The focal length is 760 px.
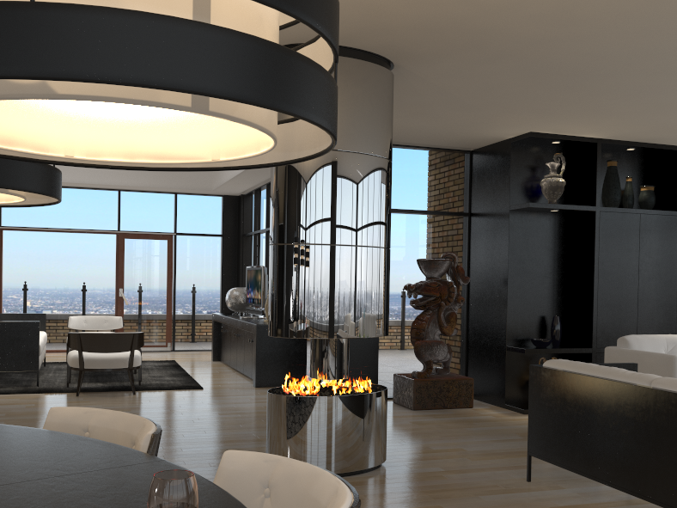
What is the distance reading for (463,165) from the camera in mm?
8512

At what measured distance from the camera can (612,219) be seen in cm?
768

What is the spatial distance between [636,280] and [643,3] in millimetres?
4278

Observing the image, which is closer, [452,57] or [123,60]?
[123,60]

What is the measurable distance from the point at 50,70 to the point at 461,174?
805cm

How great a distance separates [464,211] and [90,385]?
4682 millimetres

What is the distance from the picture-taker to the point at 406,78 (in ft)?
18.3

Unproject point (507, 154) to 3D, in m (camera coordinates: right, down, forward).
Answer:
(1.71, -1.01, 7.77)

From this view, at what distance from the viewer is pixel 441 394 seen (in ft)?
24.6

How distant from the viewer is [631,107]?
6.32m

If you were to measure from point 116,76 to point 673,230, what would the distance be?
8.16m

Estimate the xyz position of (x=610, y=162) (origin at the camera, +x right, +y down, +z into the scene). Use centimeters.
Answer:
(280, -93, 788)

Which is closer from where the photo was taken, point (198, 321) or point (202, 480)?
point (202, 480)

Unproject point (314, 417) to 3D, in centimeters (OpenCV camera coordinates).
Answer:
(-15, 103, 472)

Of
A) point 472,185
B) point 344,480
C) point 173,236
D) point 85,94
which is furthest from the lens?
point 173,236

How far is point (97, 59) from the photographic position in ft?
2.14

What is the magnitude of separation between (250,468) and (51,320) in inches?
522

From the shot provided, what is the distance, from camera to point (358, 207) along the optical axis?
4876mm

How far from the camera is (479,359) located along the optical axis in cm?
813

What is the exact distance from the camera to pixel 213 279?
524 inches

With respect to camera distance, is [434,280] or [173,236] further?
[173,236]

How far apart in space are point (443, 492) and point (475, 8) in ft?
9.08

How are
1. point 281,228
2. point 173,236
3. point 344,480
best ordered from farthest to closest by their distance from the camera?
1. point 173,236
2. point 281,228
3. point 344,480
